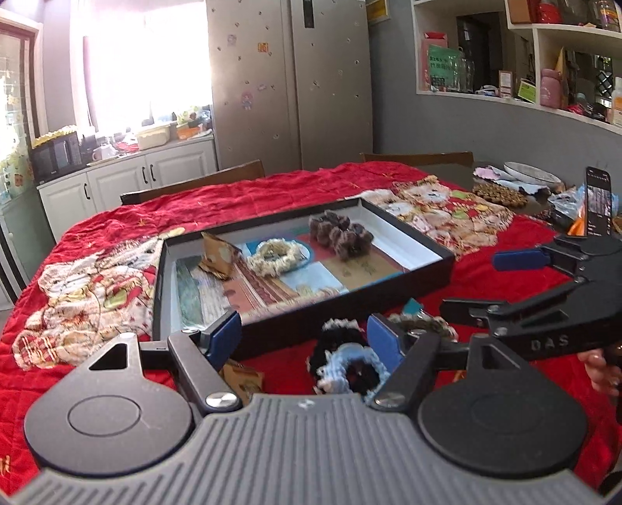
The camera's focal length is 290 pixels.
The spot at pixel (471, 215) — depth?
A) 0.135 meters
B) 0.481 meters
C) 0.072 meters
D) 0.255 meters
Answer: B
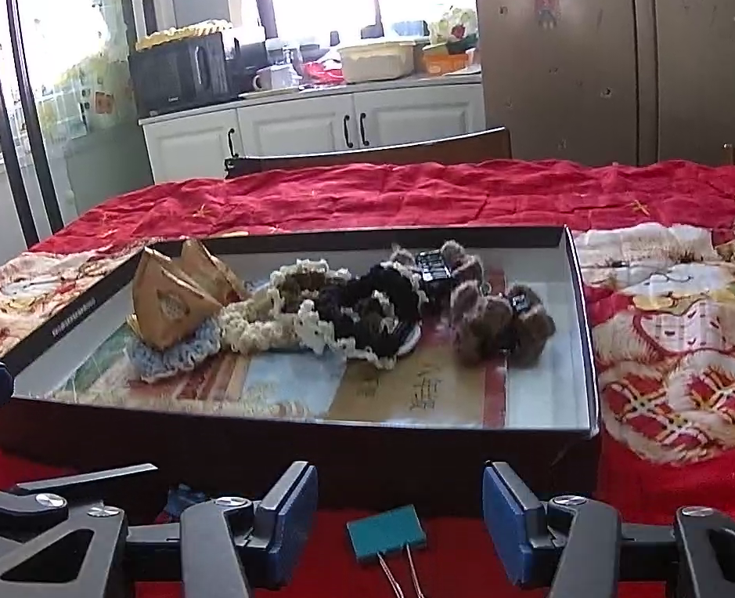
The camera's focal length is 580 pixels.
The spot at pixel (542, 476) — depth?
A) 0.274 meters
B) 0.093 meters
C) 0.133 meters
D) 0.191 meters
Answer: D
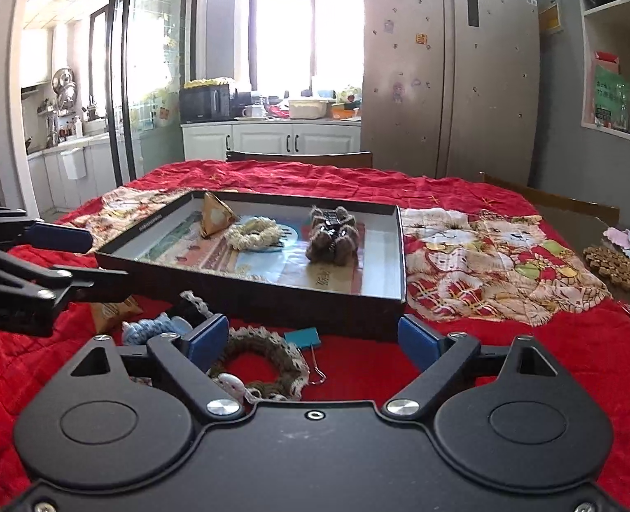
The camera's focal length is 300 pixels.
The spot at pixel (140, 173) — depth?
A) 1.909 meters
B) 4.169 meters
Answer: A
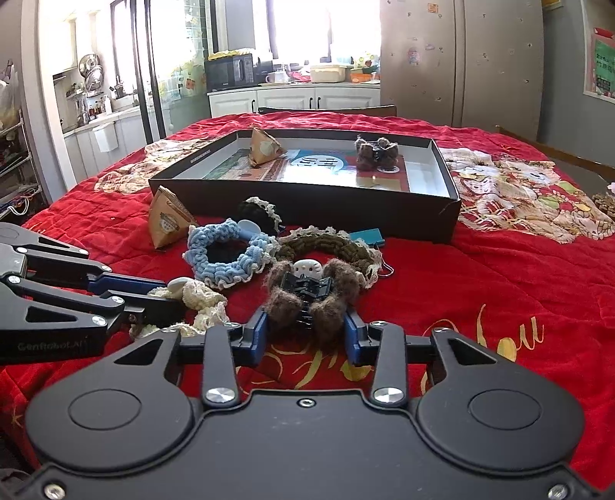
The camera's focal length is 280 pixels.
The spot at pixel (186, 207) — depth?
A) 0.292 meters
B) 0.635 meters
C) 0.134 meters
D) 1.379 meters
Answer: A
